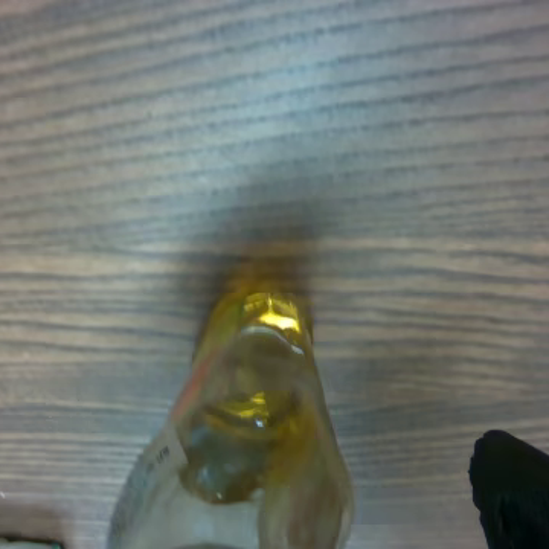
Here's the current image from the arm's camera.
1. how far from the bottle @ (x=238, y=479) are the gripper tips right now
Distance is 1.3 cm.
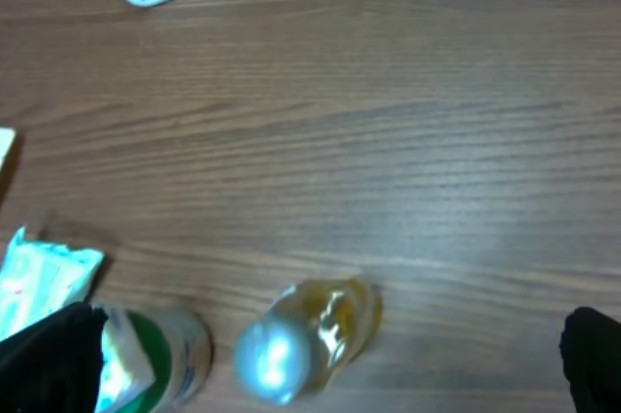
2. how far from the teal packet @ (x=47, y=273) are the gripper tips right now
Distance is 34.1 cm.
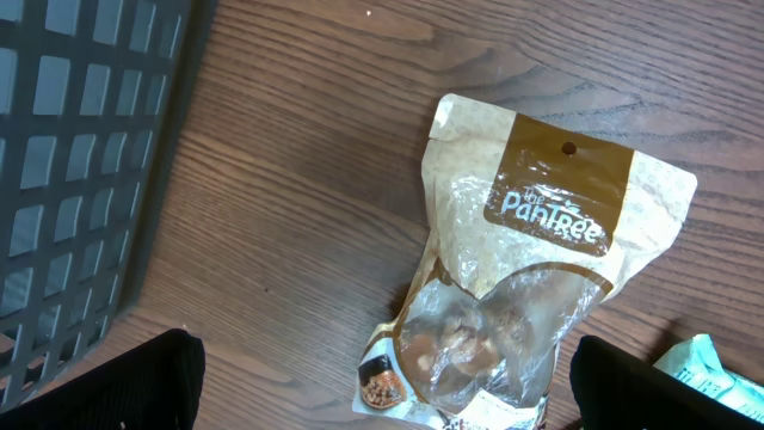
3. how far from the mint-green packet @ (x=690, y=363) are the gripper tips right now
Distance is 22.8 cm.
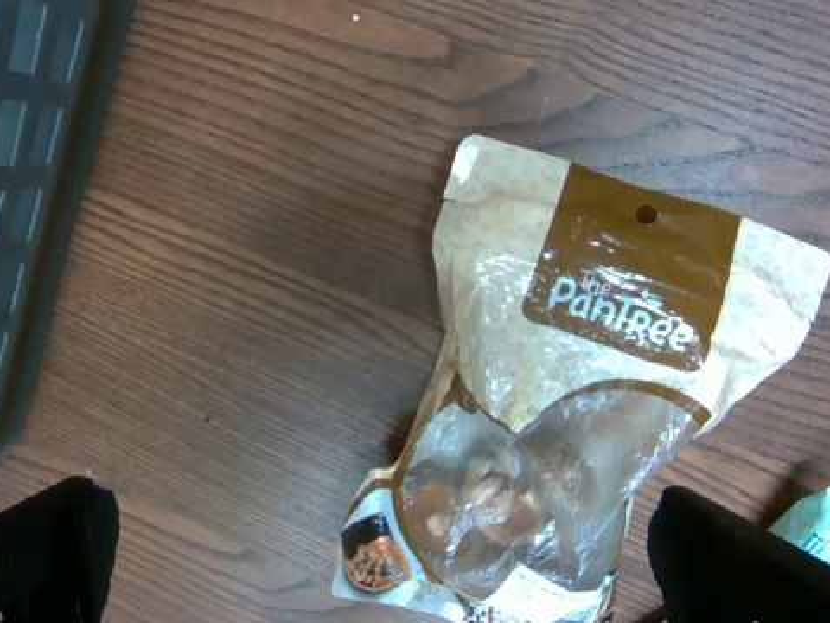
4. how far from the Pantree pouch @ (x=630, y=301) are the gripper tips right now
Distance is 15.6 cm.
